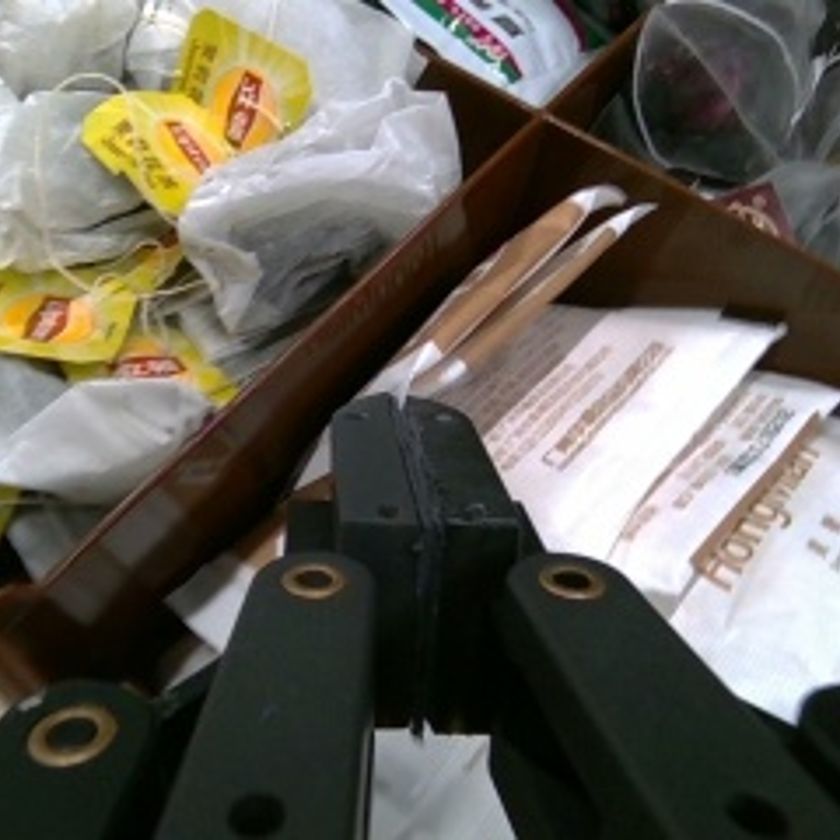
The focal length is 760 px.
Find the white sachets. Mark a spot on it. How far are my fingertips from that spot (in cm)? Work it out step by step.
Where the fingertips would meet: pixel (394, 470), depth ≈ 11.4 cm
White sachets: pixel (708, 474), depth ≈ 11.8 cm
Forward = object depth − fingertip depth = 11.8 − 11.4 = 0.4 cm
Right of the fingertips ≈ 5.0 cm
Down from the fingertips ≈ 0.1 cm
Distance = √(forward² + right² + down²) = √(0.4² + 5.0² + 0.1²) = 5.0 cm
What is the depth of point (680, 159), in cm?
16.0
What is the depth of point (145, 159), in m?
0.133
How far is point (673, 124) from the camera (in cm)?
15.7
